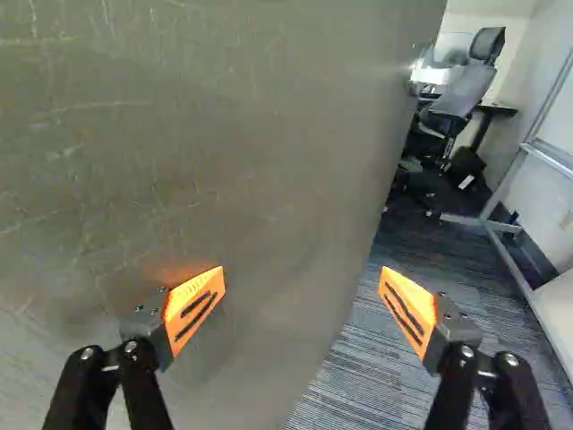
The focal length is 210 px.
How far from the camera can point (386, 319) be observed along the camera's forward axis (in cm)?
104.0

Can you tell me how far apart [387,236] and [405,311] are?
150.8cm

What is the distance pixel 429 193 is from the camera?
6.680 ft

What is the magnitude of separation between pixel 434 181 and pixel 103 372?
9.092 ft

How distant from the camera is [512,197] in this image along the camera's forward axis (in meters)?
1.68

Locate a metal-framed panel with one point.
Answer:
[528, 152]

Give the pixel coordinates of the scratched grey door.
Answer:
(207,134)

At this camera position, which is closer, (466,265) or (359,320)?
(359,320)

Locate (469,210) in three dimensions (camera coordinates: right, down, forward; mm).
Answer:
(1538, -116, 1860)

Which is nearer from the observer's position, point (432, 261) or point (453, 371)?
point (453, 371)

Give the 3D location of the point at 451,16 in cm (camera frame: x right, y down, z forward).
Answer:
(144.5, -190.3, 188.4)

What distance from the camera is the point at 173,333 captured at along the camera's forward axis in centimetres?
12.6

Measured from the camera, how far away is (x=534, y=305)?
39.61 inches

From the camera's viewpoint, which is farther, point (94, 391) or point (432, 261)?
point (432, 261)

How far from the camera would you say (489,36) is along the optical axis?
1272mm

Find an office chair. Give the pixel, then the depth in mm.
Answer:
[466, 90], 1425 mm

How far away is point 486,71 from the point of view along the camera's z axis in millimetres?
1311

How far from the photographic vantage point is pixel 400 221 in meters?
1.68

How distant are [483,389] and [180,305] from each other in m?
0.17

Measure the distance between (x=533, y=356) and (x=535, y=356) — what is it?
0.02m
